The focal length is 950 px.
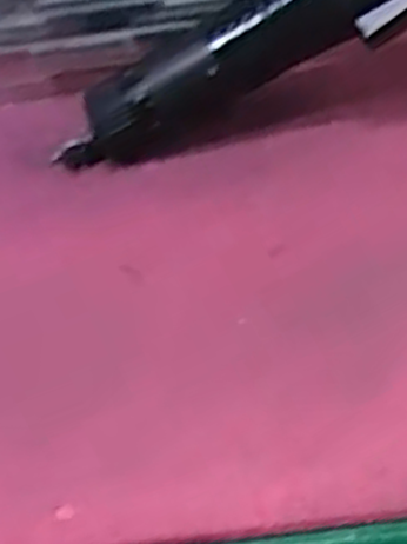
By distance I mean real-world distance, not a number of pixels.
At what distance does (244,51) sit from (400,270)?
11.3cm

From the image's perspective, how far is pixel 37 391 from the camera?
378 mm

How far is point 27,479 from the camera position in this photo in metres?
0.354

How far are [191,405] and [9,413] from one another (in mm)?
73

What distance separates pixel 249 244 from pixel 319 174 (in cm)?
4.9

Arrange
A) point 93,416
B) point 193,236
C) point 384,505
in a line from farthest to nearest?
point 193,236
point 93,416
point 384,505

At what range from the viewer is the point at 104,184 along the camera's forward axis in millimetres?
439

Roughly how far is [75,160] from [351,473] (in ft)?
0.640

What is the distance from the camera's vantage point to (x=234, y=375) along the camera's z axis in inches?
14.42

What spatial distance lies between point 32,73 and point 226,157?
10.2 cm

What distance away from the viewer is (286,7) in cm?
40.9

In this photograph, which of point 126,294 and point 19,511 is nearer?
point 19,511

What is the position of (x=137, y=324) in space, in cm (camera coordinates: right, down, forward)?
(-2.7, 2.2, 38.7)

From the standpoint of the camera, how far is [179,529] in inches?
13.12

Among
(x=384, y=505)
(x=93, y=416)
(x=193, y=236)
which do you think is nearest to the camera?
(x=384, y=505)

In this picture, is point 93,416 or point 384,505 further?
point 93,416

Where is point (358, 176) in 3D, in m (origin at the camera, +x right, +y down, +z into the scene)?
(0.067, -0.041, 0.421)

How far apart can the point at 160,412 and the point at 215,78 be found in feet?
0.483

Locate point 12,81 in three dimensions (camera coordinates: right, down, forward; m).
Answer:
(-0.088, -0.086, 0.464)

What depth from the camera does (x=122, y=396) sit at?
369 mm

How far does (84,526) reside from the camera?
337mm

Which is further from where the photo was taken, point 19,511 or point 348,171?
point 348,171

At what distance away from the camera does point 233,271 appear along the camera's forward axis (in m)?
0.396
